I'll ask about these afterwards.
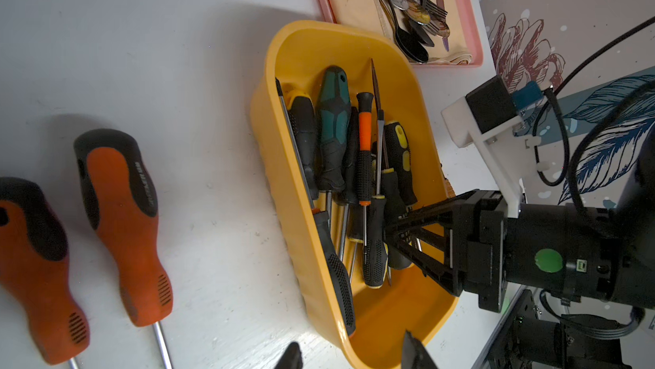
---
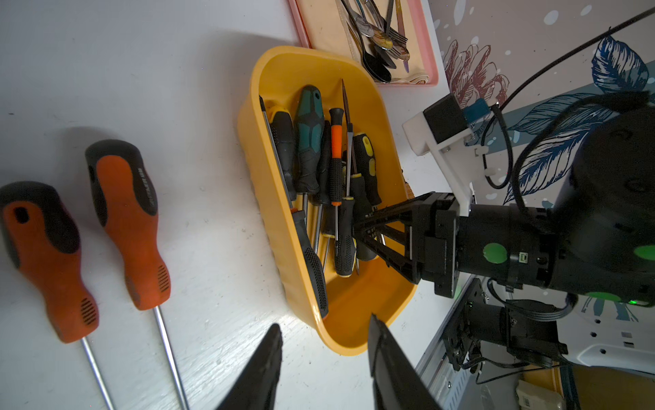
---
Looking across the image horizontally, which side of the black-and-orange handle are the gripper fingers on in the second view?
right
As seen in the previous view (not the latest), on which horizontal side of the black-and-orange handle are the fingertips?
right
